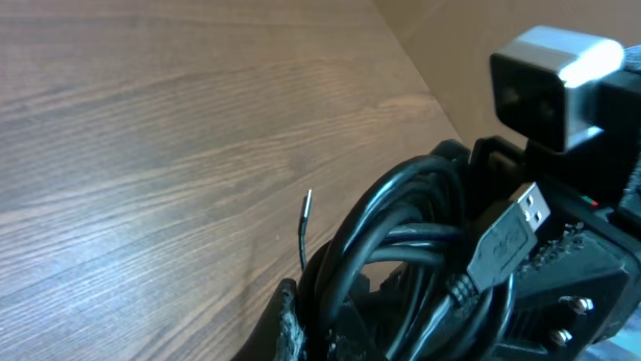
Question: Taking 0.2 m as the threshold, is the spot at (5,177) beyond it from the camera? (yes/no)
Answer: Yes

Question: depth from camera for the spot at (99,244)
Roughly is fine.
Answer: 0.33 m

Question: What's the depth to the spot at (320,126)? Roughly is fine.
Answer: 0.58 m

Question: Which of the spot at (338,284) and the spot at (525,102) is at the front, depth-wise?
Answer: The spot at (338,284)

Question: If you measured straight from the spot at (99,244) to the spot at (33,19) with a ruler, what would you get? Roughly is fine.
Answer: 0.28 m

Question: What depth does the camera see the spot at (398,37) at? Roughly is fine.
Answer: 0.89 m

